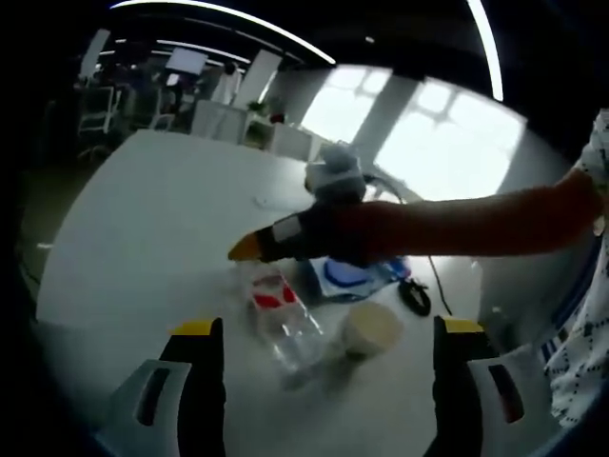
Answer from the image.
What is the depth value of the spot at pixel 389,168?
around 2.69 m
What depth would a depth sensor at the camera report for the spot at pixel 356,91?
around 3.05 m
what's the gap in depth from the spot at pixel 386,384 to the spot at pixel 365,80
around 2.68 m
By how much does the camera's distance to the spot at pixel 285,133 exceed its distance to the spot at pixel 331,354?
around 1.26 m
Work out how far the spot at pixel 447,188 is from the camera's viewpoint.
around 2.12 m
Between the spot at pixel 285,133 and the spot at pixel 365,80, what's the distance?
around 2.69 m
